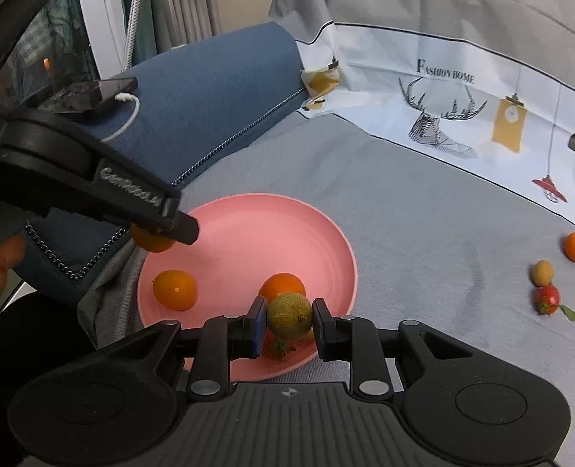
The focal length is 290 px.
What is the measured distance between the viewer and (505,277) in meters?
0.247

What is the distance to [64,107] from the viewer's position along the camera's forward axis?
226 mm

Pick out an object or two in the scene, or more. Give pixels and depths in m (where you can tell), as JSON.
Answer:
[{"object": "green stem", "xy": [280, 346]}, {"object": "small brownish-green fruit", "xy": [290, 316], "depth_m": 0.125}]

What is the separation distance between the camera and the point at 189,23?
0.676 m

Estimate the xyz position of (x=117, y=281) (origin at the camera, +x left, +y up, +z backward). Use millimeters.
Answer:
(175, -49, -257)

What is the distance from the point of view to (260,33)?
45.1 cm

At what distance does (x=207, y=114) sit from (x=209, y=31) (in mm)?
727

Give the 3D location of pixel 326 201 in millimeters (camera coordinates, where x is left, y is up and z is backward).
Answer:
(-47, 38, -342)

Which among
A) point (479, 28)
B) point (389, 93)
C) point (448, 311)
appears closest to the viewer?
point (448, 311)

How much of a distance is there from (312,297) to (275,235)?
0.079 m

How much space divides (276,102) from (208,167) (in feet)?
0.616

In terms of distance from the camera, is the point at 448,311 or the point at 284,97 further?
the point at 284,97

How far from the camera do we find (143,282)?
0.245m

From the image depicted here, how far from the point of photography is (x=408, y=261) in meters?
0.276

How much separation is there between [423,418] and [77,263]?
29.7cm

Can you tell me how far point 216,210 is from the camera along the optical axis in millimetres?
309

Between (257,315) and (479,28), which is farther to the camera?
(479,28)

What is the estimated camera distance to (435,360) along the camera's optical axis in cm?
6.3
